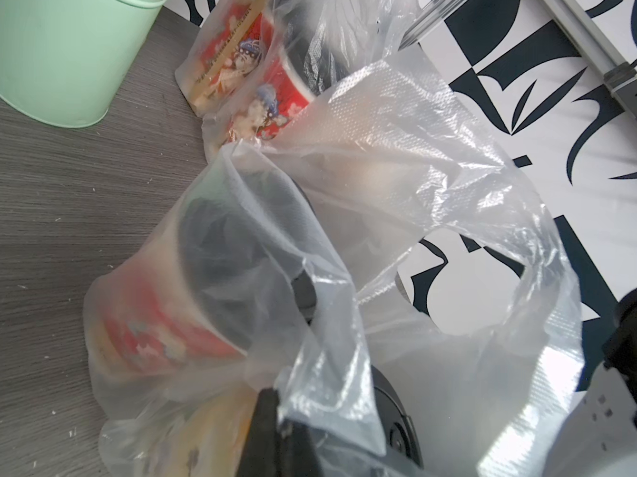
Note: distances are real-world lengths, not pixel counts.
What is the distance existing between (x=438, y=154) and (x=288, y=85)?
0.193 m

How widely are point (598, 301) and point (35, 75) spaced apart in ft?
2.683

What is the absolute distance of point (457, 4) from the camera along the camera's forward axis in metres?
0.715

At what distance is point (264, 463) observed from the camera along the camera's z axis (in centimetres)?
6.8

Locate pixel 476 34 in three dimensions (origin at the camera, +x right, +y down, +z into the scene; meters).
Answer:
(0.321, -0.396, 0.705)

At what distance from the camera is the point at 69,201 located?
23.8 cm

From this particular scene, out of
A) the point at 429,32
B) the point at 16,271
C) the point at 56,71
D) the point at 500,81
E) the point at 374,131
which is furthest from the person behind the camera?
the point at 429,32

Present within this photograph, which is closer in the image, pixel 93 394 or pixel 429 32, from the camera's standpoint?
pixel 93 394

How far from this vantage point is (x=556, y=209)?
0.642m

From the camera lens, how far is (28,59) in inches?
7.94

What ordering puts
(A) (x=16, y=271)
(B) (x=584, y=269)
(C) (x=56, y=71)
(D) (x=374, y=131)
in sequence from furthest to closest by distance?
(B) (x=584, y=269) → (C) (x=56, y=71) → (A) (x=16, y=271) → (D) (x=374, y=131)

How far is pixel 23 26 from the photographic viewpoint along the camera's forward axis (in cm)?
18.6

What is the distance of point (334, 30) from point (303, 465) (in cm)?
30.8

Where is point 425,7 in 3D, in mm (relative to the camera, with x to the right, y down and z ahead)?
(230, -480, 736)

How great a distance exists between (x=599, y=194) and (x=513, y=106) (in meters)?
0.205

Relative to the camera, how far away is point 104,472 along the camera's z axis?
193 mm

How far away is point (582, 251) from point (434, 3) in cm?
54.7

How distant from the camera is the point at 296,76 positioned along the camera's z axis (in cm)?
30.3

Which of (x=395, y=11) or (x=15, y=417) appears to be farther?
(x=395, y=11)

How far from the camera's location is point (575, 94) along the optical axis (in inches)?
24.68

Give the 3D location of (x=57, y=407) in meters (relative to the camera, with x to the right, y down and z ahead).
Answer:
(-0.168, 0.103, 0.186)

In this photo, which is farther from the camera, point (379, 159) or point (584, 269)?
point (584, 269)

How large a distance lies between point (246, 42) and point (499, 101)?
1.852 feet
